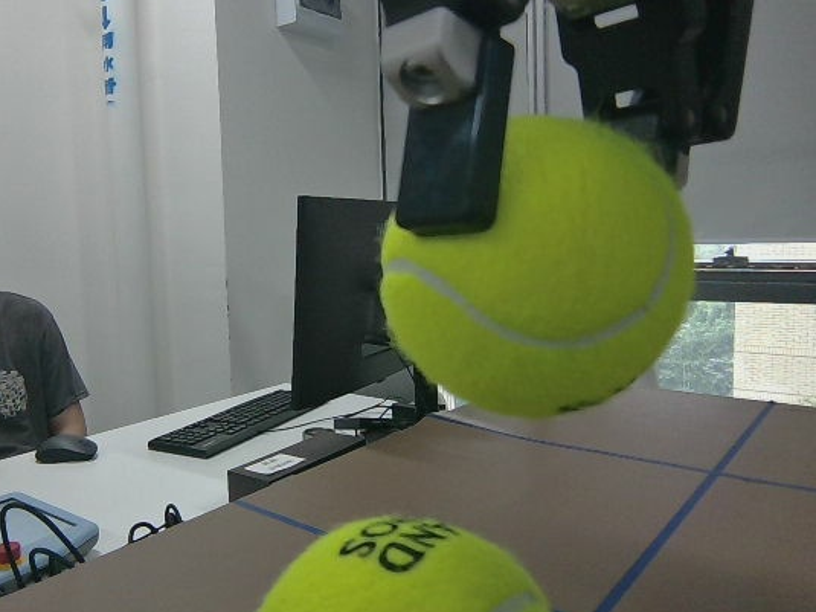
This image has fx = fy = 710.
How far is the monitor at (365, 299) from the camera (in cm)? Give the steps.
Actual size: about 31.4 cm
Endpoints: (363, 386), (369, 200)
Size in the image = sqrt((369 - 363)^2 + (386 - 200)^2) = 186 px
Distance = focal length * actual size / size in the image = 710 * 31.4 / 186 = 119.9 cm
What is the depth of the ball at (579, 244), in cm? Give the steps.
Actual size: about 7.5 cm
Endpoints: (426, 373), (664, 173)
Size in the image = sqrt((664 - 426)^2 + (373 - 173)^2) = 311 px
Distance = focal length * actual size / size in the image = 710 * 7.5 / 311 = 17.1 cm
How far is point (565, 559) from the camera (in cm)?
63.3
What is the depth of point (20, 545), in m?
0.836
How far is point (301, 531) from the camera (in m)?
0.709
